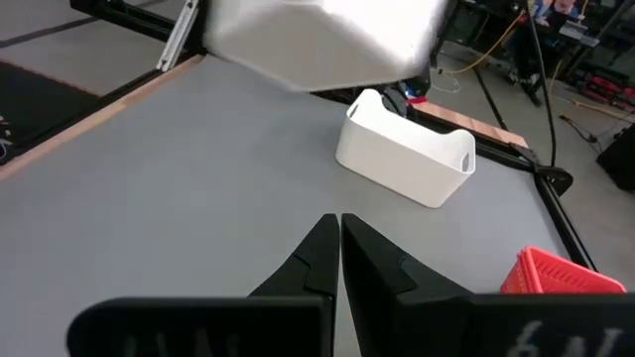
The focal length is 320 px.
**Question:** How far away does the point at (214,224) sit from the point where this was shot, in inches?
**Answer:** The point at (214,224) lies at roughly 14.2 inches from the camera.

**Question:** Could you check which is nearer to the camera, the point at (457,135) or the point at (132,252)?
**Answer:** For the point at (457,135) versus the point at (132,252), closer to the camera is the point at (132,252).

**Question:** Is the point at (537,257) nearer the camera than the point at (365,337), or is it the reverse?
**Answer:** Looking at the point at (537,257) and the point at (365,337), the camera sits closer to the point at (365,337).

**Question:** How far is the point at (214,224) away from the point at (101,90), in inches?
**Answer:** The distance of the point at (214,224) from the point at (101,90) is about 12.8 inches.

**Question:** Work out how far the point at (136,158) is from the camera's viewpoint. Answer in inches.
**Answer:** The camera is separated from the point at (136,158) by 15.8 inches.

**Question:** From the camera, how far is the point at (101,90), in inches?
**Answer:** From the viewpoint of this photo, the point at (101,90) is 19.8 inches away.

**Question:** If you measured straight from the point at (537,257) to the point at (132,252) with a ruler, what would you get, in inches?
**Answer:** distance from the point at (537,257) to the point at (132,252) is roughly 16.8 inches

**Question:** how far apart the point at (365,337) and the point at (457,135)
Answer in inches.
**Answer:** Straight-line distance, the point at (365,337) to the point at (457,135): 20.3 inches.

